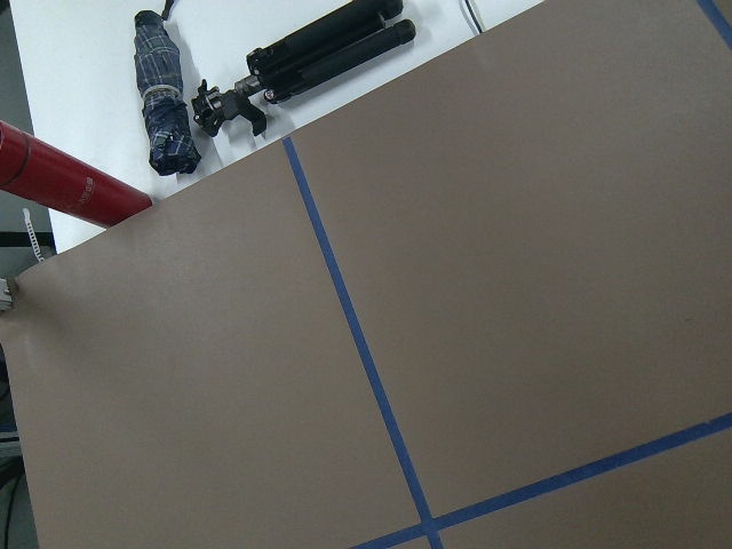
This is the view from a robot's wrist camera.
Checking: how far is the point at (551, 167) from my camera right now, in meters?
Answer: 0.48 m
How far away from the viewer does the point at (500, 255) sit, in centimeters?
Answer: 48 cm
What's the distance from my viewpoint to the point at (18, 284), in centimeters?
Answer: 63 cm
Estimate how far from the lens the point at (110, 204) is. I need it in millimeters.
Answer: 638 mm
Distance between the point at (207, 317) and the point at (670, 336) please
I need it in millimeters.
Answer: 426 mm
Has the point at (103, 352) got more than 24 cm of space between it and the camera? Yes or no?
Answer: Yes
